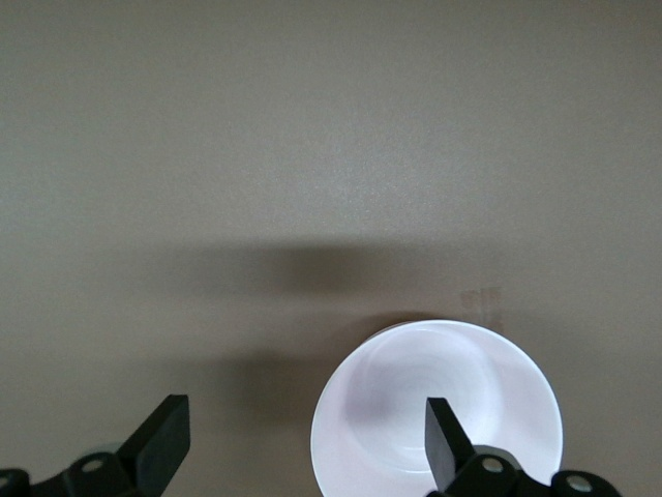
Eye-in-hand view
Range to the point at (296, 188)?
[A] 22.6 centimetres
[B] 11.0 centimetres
A
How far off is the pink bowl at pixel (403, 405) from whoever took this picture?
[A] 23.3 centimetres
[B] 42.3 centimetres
A
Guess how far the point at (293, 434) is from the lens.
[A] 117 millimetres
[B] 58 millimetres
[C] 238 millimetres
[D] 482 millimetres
C
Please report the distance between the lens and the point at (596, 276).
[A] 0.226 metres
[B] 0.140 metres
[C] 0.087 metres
A
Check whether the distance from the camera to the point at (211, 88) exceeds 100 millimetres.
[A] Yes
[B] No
A
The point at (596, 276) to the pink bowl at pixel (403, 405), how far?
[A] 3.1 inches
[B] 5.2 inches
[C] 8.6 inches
B
